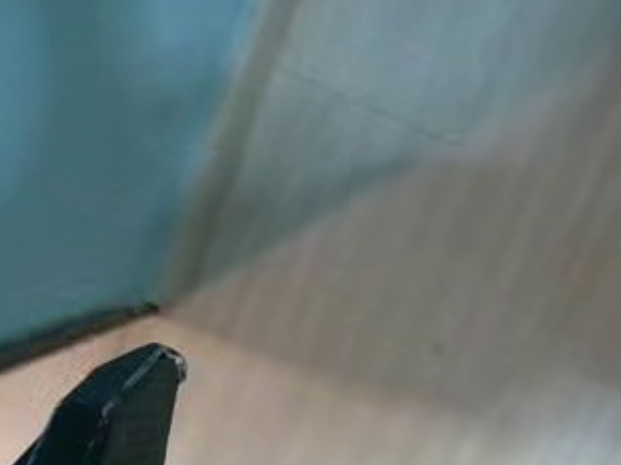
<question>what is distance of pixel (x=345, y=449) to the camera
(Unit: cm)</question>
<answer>67 cm</answer>
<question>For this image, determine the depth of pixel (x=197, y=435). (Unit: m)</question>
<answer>0.70 m</answer>
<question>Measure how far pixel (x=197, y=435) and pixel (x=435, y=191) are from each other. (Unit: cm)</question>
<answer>29 cm</answer>
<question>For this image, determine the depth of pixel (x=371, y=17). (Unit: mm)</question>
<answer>660 mm</answer>
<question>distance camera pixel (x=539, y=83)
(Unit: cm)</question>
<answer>63 cm</answer>
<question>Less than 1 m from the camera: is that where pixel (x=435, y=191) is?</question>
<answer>yep</answer>
